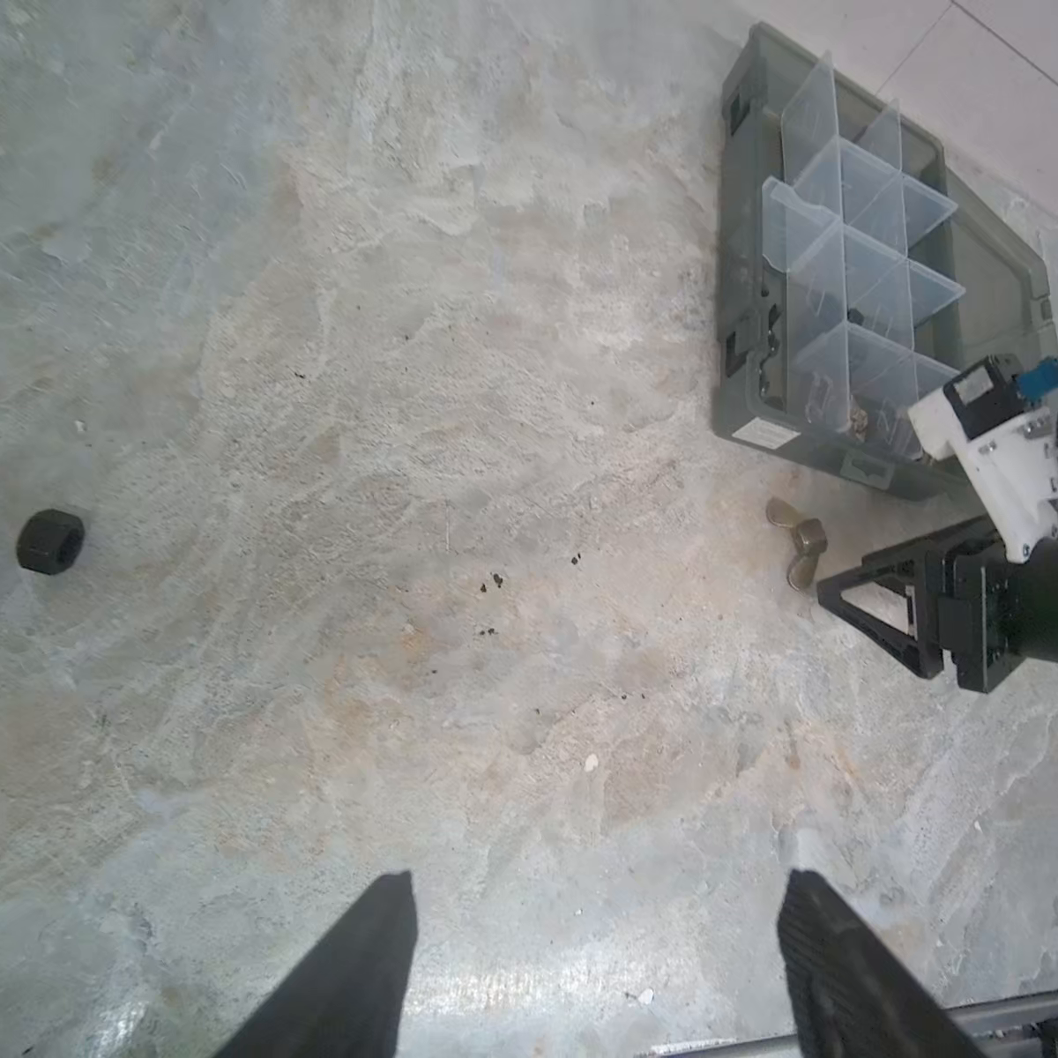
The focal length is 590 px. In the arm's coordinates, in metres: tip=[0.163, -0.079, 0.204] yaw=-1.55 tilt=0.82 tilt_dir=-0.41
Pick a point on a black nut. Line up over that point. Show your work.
Black nut: at (48, 545)
Where the gripper would land: (413, 792)
Error right in the image ≈ -0.140 m
Error up in the image ≈ 0.089 m
Image right, in the arm's axes = (cos(yaw), sin(yaw)) = (cos(-1.55), sin(-1.55)) = (0.021, -1.000)
Image up, in the arm's axes = (-sin(yaw), cos(yaw)) = (1.000, 0.021)
Move = error right · image right + error up · image up = -0.140 · (0.021, -1.000) + 0.089 · (1.000, 0.021) = (0.086, 0.142) m
New position = tip + move = (0.163, -0.079) + (0.086, 0.142) = (0.249, 0.063) m
Length of the move = √(0.086² + 0.142²) = 0.166 m
Lined up already (within 0.02 m)? 0.166 ≥ 0.02, so no
